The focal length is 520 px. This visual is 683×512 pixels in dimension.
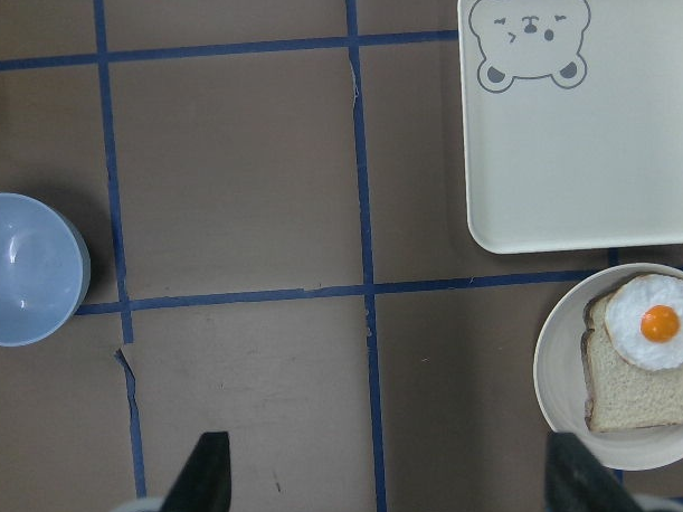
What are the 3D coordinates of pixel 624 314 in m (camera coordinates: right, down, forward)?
(0.264, 0.055, 0.482)

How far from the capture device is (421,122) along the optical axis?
1.638 feet

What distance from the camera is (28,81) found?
0.498 metres

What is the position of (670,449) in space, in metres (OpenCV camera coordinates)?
(0.316, 0.187, 0.494)

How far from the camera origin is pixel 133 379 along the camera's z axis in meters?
0.510

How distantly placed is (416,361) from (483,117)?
9.64 inches

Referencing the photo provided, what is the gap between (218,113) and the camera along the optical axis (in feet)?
1.638

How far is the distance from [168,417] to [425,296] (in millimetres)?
280

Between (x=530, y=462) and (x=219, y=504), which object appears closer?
(x=219, y=504)

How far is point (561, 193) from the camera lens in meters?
0.500

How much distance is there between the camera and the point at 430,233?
0.504 m

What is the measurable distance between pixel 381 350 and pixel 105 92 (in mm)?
365

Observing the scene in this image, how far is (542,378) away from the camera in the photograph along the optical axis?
493 mm

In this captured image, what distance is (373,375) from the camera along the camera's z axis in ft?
1.673

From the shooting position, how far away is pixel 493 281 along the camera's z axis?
1.660 ft

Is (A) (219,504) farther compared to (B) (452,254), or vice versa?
(B) (452,254)

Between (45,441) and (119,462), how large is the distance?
0.076m

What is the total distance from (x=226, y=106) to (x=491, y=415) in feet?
1.303

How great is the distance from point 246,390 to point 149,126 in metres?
0.273

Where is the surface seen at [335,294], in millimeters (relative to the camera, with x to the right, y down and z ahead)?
(-5, 38, 507)
